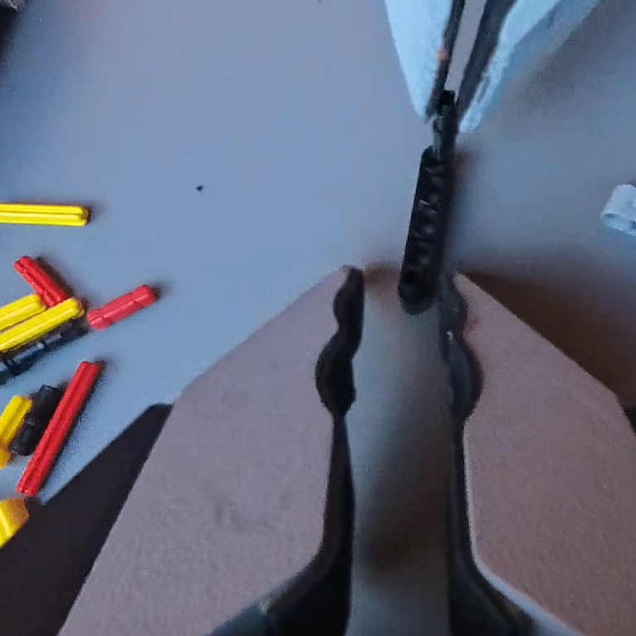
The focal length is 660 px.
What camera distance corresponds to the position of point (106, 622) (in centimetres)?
6.9

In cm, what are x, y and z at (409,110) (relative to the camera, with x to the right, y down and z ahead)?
(2.4, -5.2, 16.6)

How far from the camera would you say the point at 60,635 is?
68mm

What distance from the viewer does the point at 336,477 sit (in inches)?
3.27

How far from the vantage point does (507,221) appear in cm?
15.4

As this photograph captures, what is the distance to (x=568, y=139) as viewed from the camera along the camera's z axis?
156 mm

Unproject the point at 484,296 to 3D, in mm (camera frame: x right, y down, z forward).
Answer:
(31, -4, 118)

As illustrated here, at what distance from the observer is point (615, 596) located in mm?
65

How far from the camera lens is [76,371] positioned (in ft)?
0.518

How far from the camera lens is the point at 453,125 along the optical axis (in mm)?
140

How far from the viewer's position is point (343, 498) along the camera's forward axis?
0.080m
